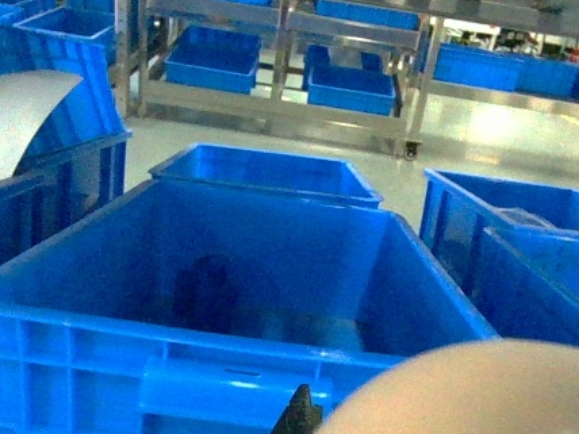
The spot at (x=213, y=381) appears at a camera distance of 0.287 m.
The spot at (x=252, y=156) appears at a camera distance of 1.099 m.
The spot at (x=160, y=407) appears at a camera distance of 0.289 m.
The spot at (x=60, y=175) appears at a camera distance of 0.762 m.
